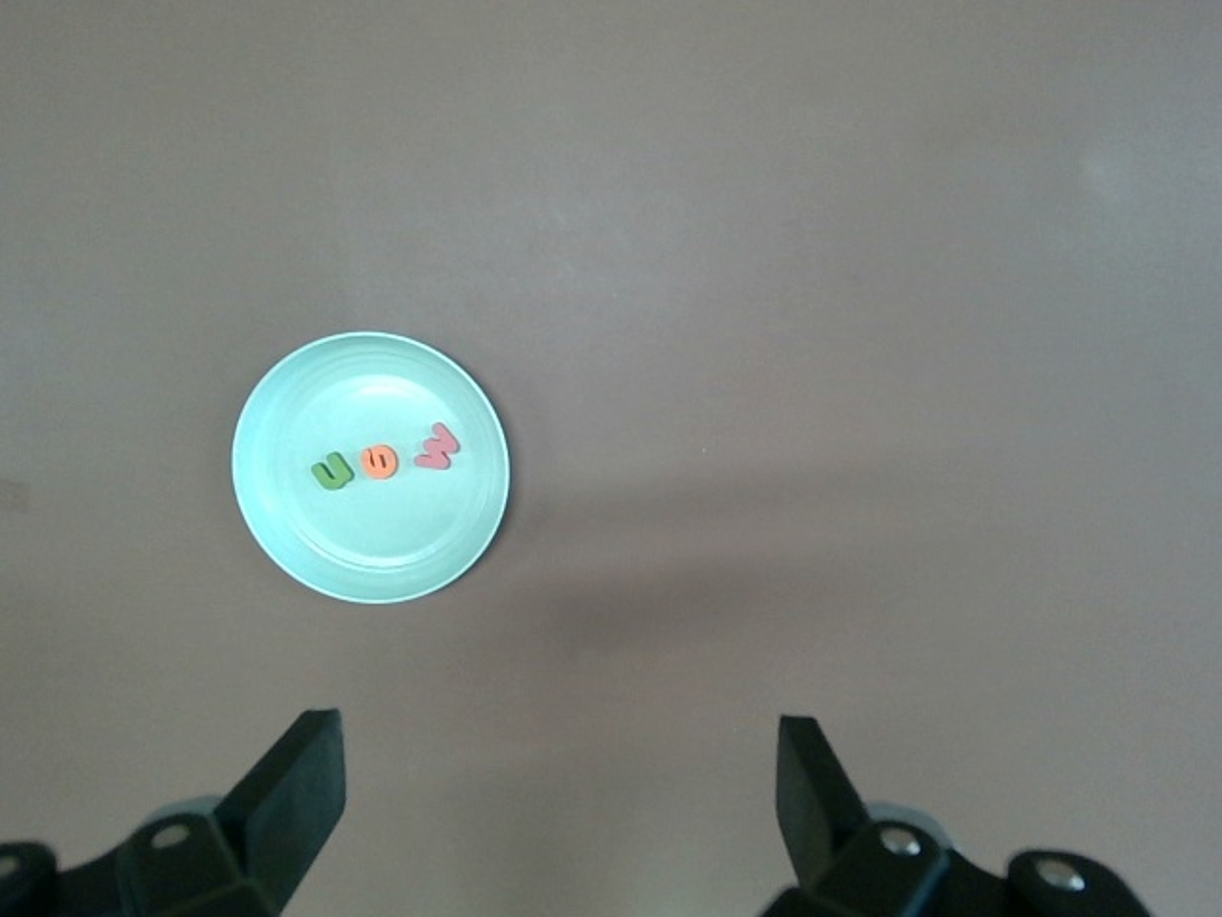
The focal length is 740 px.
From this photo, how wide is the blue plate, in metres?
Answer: 0.197 metres
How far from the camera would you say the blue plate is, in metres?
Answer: 0.546 metres
